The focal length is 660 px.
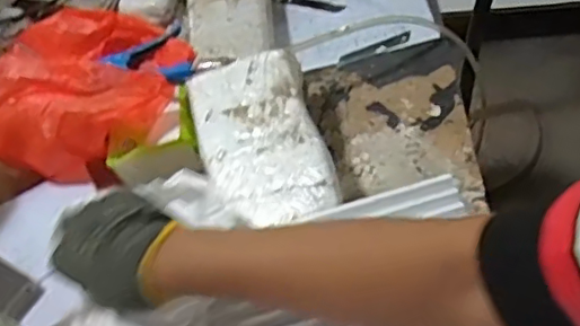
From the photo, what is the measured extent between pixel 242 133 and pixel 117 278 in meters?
0.20

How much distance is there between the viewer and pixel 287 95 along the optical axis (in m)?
0.69

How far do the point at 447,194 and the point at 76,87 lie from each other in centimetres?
44.6

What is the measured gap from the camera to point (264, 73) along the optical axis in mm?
707

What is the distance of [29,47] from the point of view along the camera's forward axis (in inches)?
33.80

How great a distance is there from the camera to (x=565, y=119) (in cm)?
163.3

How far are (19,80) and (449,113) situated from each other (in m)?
0.49

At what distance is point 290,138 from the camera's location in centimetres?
64.7

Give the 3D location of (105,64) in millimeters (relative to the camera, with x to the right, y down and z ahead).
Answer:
(-209, -111, 789)

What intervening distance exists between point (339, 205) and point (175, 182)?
0.474ft

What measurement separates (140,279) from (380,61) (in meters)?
0.45

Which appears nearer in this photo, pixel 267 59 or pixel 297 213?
pixel 297 213

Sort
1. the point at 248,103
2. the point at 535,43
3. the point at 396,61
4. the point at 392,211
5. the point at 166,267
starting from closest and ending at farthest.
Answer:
the point at 166,267 → the point at 392,211 → the point at 248,103 → the point at 396,61 → the point at 535,43

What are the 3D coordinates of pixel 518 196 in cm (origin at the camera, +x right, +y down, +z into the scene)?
(55.4, 8.2, 155.6)

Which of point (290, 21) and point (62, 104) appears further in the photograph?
point (290, 21)

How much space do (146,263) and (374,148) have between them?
0.34 meters

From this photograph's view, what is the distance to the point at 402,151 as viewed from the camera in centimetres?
73.3

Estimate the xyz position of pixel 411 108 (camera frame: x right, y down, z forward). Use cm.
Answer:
(14.2, -6.3, 76.4)

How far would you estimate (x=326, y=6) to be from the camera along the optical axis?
0.92m

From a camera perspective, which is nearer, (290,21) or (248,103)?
(248,103)

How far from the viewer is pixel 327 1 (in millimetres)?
930

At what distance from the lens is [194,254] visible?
0.47 m

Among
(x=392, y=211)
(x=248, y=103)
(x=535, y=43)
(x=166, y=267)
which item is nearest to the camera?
(x=166, y=267)
